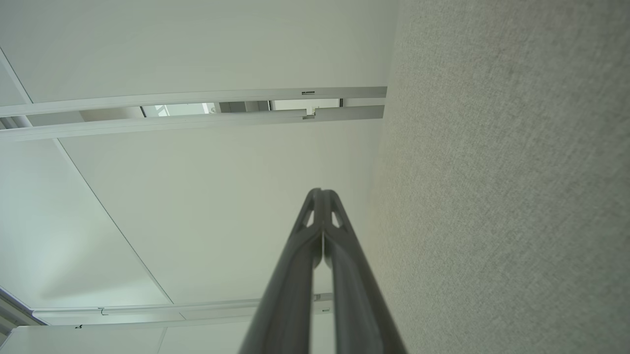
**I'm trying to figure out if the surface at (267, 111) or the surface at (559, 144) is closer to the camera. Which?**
surface at (559, 144)

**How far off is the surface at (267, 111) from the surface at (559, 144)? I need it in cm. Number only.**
63.4

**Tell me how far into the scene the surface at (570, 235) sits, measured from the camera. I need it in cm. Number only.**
11.7

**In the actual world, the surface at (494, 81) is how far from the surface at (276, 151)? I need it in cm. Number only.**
63.0

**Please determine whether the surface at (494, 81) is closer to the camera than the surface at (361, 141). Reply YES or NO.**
YES

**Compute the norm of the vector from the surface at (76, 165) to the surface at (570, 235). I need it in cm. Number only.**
102.8

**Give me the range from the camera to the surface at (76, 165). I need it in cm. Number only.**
70.8

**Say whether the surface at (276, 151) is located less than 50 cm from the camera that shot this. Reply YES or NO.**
NO

